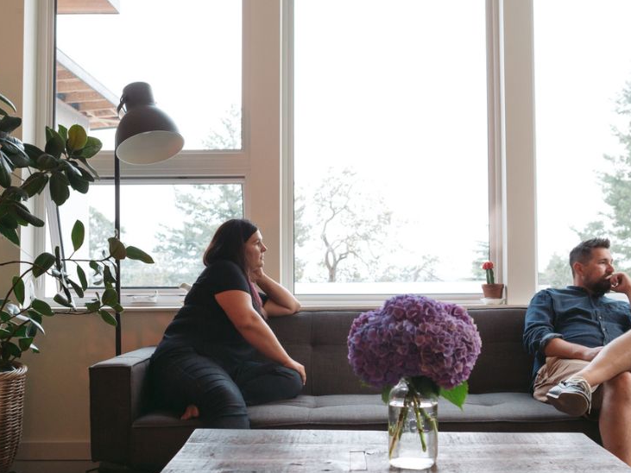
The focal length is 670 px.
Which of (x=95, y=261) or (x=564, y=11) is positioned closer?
(x=95, y=261)

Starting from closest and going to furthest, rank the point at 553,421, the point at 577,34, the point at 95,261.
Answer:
the point at 553,421
the point at 95,261
the point at 577,34

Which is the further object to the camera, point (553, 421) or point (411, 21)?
point (411, 21)

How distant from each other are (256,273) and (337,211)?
782 mm

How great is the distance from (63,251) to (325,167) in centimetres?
143

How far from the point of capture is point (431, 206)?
3701 millimetres

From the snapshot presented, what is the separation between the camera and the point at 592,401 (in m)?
2.43

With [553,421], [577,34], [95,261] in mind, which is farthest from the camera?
[577,34]

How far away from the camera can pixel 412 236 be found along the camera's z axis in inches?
145

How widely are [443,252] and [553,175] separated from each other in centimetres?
77

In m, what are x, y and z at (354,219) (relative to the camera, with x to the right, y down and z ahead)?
(0.22, -0.09, 3.71)

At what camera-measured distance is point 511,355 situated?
3.07 m

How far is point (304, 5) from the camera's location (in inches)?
151

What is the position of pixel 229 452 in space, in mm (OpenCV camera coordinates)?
(-215, 543, 1683)

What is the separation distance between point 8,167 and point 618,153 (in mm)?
3054

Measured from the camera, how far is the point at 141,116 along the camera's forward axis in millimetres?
3114

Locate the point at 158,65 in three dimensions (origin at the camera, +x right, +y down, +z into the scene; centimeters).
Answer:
(-85, -94, 384)

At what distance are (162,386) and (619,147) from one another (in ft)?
8.93

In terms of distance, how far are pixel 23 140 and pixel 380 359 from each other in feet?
9.31

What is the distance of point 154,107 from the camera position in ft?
10.4

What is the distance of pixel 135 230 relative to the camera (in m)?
3.75

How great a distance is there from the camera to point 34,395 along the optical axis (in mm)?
3529
